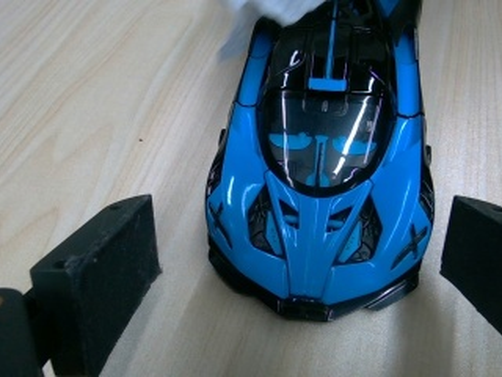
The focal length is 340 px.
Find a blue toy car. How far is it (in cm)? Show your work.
Location: (319, 192)
Endpoints: (214, 160), (429, 160)
Span in pixels = 429 - 214 = 215 px
Real span ~ 6.4 cm
Distance = focal length * real span / span in pixels = 340 * 6.4 / 215 = 10.1 cm
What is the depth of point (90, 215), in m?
0.129
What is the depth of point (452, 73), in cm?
14.6
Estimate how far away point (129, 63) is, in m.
0.164
